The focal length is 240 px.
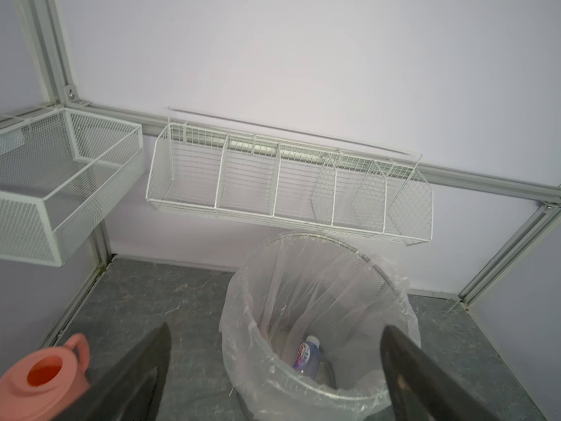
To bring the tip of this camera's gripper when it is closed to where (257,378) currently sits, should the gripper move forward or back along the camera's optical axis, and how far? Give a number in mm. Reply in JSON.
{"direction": "forward", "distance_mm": 186}

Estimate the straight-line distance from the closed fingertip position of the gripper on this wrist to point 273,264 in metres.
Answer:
0.374

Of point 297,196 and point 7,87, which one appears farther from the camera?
point 297,196

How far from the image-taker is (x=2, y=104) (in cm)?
35.1

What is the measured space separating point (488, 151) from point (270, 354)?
653 millimetres

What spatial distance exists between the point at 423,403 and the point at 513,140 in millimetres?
728

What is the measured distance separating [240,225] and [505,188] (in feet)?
2.243

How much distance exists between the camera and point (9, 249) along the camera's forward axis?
28.1cm

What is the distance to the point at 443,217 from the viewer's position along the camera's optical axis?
0.688 metres

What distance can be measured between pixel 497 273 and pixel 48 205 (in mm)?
1093

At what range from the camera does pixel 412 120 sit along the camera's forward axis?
52.7 centimetres

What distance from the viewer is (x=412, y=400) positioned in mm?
79

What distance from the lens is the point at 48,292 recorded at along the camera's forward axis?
19.65 inches

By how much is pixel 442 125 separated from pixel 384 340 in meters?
0.588

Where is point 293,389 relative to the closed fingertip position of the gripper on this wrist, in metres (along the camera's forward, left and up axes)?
(0.170, -0.019, -0.135)

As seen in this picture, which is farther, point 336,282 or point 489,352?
point 489,352

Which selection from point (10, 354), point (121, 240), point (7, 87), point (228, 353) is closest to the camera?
point (228, 353)

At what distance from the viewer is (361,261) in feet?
1.478

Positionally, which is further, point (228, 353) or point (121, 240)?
point (121, 240)

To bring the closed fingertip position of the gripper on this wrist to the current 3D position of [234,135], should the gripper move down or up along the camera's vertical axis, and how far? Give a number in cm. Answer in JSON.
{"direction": "up", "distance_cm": 19.9}

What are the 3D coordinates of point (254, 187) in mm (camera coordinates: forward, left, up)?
(597, 67, 55)

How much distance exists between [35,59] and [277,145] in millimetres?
459

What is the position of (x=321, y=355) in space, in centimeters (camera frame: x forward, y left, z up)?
(55.4, -9.3, -31.1)

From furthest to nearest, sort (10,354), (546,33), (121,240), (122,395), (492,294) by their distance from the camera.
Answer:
(492,294), (121,240), (546,33), (10,354), (122,395)

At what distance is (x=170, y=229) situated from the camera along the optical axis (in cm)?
64.8

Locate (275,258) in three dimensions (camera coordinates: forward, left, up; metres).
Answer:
(0.460, 0.011, -0.086)

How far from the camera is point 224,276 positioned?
697 mm
